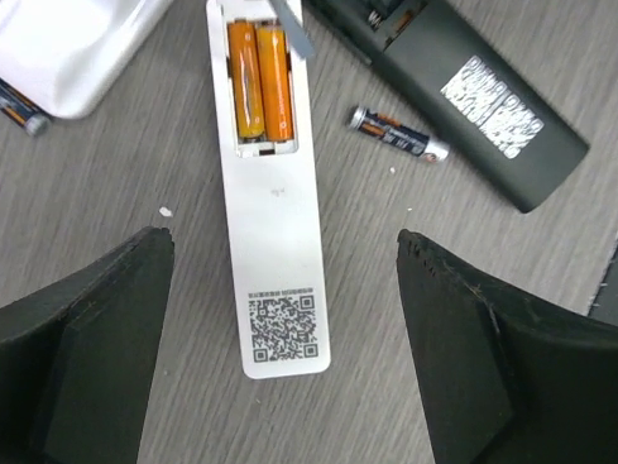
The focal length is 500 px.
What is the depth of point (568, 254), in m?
0.218
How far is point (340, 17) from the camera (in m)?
0.194
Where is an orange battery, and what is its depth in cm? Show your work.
Position in the image: (273, 62)
Endpoints: (269, 27), (281, 140)
Span in the image = sqrt((281 - 269)**2 + (140 - 27)**2) = 114 px
Physical span ~ 4.2 cm
Distance = focal length * physical span / span in the image = 500 * 4.2 / 114 = 18.4 cm
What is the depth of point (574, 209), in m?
0.216
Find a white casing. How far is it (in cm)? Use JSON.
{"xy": [65, 28], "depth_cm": 18.0}
